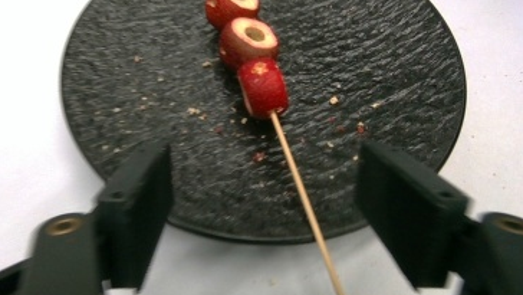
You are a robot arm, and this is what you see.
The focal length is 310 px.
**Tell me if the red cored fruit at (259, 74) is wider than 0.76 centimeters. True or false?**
true

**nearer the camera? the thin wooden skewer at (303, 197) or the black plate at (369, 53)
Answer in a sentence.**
Out of the thin wooden skewer at (303, 197) and the black plate at (369, 53), closest to the camera is the thin wooden skewer.

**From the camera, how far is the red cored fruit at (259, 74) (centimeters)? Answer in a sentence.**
The red cored fruit at (259, 74) is at a depth of 13.9 centimeters.

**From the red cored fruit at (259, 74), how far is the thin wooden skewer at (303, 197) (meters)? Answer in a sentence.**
The red cored fruit at (259, 74) and the thin wooden skewer at (303, 197) are 0.057 meters apart.

